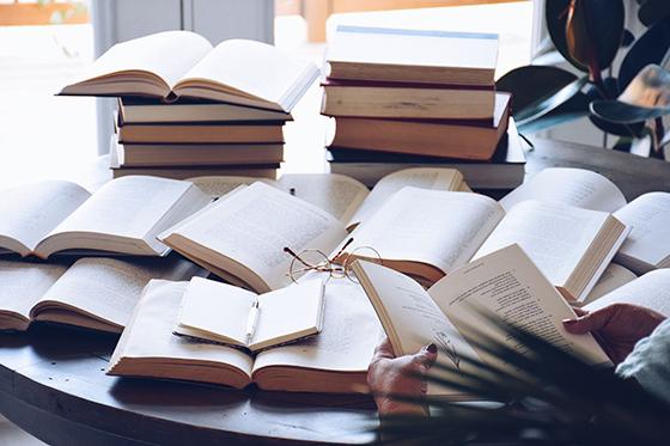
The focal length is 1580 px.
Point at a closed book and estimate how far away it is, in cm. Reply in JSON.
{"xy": [473, 171], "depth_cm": 251.3}
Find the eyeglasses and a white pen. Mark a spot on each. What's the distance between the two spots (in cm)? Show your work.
Eyeglasses: pixel (332, 263), depth ≈ 208.2 cm
White pen: pixel (253, 321), depth ≈ 190.1 cm
Offset in the image plane ≈ 11.5 cm
Depth offset = 208.2 - 190.1 = 18.1 cm
Distance = sqrt(offset in the image plane^2 + depth offset^2) = sqrt(11.5^2 + 18.1^2) = 21.4 cm
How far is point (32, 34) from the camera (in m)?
3.222
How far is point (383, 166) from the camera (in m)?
2.522
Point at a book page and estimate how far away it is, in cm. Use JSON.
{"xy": [510, 303], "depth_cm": 184.6}
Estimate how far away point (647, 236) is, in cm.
215.4
